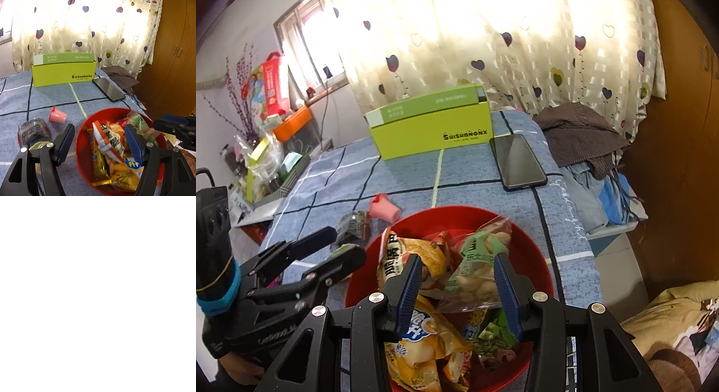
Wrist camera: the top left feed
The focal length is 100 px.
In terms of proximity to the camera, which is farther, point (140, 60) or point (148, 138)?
point (140, 60)

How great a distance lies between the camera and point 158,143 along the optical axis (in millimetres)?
195

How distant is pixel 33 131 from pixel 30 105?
11.8cm

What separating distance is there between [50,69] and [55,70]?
20mm

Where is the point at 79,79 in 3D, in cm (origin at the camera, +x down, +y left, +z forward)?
(-8.1, 8.2, 40.7)

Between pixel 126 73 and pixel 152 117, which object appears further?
pixel 152 117

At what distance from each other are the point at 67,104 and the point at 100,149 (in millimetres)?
191

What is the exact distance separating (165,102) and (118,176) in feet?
2.95

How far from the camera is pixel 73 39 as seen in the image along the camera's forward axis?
1.822 feet

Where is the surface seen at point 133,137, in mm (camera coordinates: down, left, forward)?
(40, -36, 87)

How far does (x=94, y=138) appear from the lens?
191mm

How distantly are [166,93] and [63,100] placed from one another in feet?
2.93

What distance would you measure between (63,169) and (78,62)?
353 mm

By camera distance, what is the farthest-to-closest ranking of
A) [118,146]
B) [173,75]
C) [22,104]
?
1. [173,75]
2. [22,104]
3. [118,146]

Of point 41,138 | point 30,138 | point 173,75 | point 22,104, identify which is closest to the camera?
point 30,138

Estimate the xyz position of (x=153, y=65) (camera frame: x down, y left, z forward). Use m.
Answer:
(-0.340, -0.570, 0.819)

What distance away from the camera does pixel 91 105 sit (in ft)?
1.02

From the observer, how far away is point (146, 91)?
95.3 cm

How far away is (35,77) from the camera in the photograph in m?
0.30

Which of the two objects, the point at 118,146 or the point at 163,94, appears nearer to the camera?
the point at 118,146

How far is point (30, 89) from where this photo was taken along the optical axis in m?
0.31

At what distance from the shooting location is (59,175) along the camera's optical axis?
0.431 feet

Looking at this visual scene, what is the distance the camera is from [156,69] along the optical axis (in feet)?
2.63
